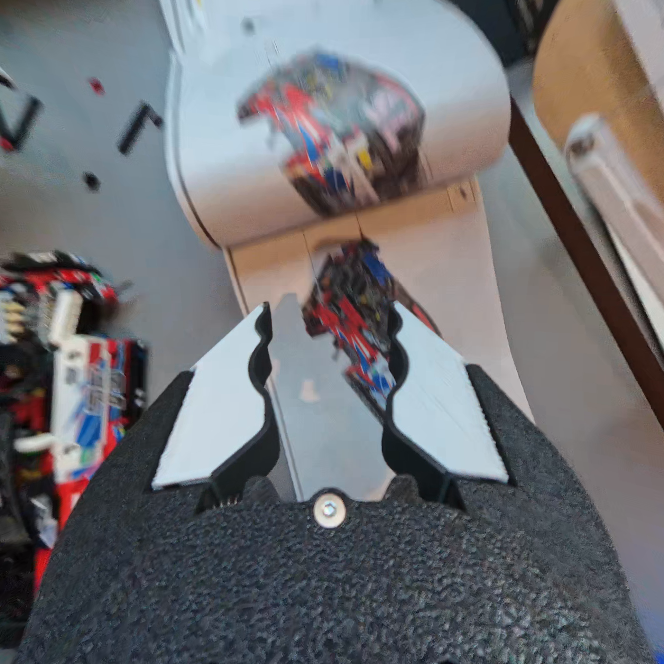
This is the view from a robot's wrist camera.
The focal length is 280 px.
Input: Let me know the depth of point column 556, row 427.
(A) 42 cm
(B) 22 cm
Output: B
Input: Please compare point column 387, row 173 and point column 658, row 663 and say which is nearer to the camera.
(A) point column 658, row 663
(B) point column 387, row 173
Output: B
Input: What is the depth separation between point column 610, row 27 and point column 74, row 123, the farther of the two?
(A) 23 cm
(B) 48 cm
(C) 11 cm
Output: C
Input: Is point column 497, row 470 less than 3 cm out from the lens?
(A) No
(B) Yes
Output: A
Input: How far back from the lens is point column 377, row 268?
(A) 34 cm
(B) 21 cm
(C) 55 cm
(D) 13 cm
Output: B
Input: How far from point column 497, row 470 is point column 387, row 173?
(A) 16 cm
(B) 9 cm
Output: A
